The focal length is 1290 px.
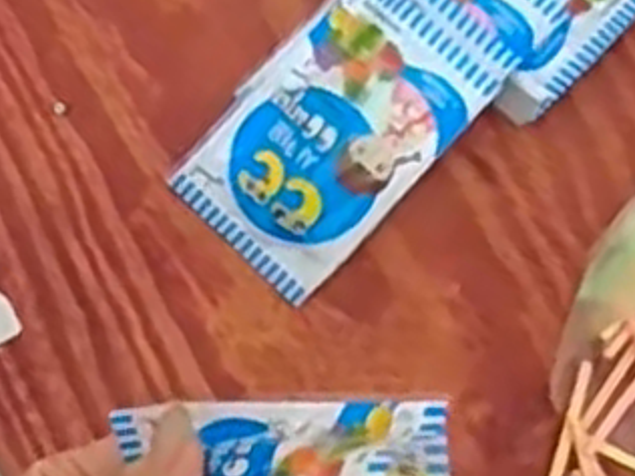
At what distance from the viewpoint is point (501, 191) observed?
48.2 centimetres

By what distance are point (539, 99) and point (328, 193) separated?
3.50 inches

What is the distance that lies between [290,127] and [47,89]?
0.306 ft

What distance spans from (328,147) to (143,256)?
2.99 inches

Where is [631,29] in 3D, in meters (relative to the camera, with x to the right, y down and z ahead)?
(0.121, -0.081, 0.516)

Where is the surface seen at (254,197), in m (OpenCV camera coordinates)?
(-0.023, -0.014, 0.462)

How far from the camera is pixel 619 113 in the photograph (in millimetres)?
501

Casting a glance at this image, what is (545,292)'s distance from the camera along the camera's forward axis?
0.472 meters

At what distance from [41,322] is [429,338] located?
0.448ft

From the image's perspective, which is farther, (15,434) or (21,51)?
(21,51)

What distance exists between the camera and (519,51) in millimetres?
468

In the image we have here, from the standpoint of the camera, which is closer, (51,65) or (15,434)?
(15,434)

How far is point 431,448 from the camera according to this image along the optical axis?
0.311 meters

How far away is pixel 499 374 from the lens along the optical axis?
459mm

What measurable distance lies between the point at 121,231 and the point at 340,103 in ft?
0.296

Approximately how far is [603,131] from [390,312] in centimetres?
10.9

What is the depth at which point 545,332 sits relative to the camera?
1.528 ft

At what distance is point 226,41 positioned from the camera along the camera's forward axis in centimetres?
49.1

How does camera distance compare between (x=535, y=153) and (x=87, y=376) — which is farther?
(x=535, y=153)

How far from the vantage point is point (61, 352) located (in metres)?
0.440

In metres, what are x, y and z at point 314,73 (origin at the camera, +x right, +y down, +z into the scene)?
(-0.001, -0.059, 0.464)
